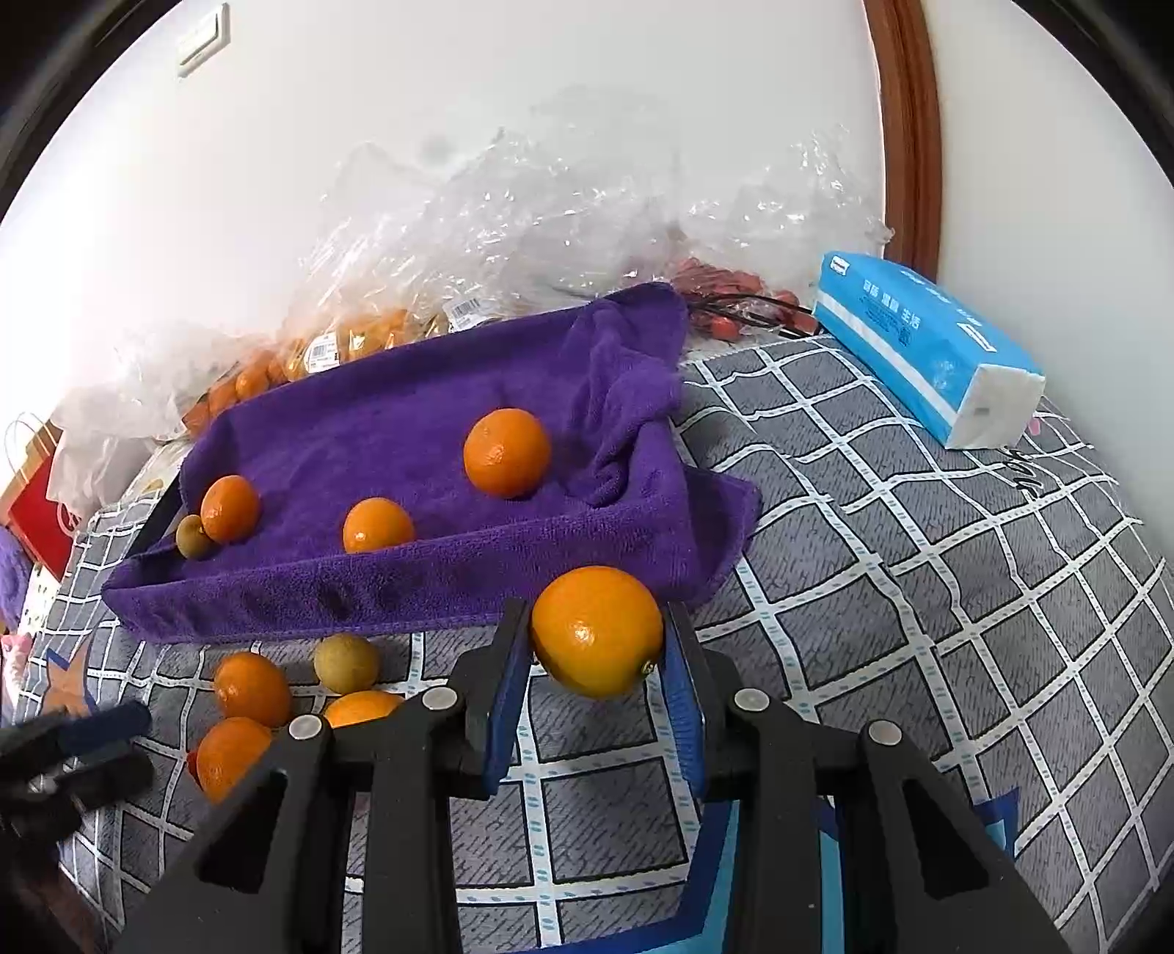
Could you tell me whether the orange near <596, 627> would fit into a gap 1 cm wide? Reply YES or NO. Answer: NO
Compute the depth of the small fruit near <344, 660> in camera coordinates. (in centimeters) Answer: 13.4 cm
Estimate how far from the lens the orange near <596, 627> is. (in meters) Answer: 0.100 m
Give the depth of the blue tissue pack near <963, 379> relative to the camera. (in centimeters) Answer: 15.9 cm
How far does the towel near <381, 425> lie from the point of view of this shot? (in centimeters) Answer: 27.6 cm
